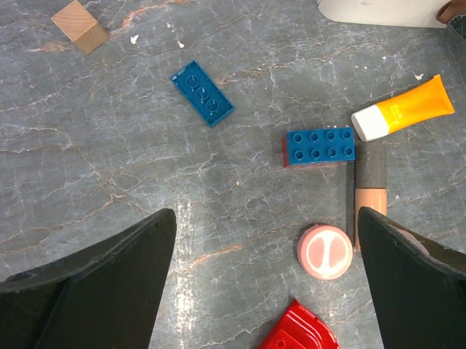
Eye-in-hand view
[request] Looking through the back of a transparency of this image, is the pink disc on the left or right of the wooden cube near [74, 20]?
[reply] left
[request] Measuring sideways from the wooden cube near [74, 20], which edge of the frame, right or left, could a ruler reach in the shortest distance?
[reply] left
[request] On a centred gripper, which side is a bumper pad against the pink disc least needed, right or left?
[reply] left
